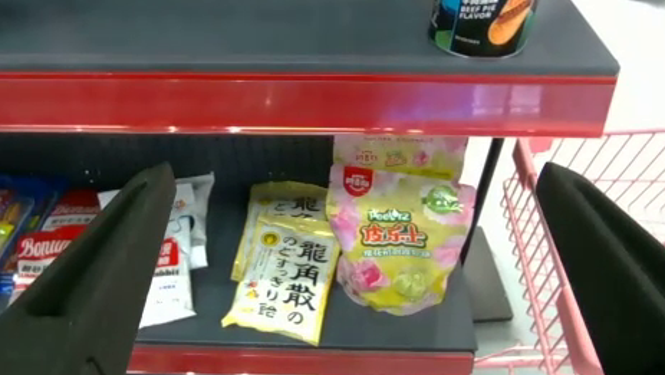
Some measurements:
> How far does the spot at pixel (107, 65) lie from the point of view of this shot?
It's about 30.8 centimeters away.
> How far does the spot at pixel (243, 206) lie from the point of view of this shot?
It's about 77.3 centimeters away.
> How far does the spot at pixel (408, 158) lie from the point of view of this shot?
It's about 61.7 centimeters away.
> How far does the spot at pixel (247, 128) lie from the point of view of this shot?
It's about 31.8 centimeters away.
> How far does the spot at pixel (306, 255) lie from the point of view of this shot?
It's about 68.1 centimeters away.
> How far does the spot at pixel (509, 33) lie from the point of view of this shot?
It's about 30.0 centimeters away.
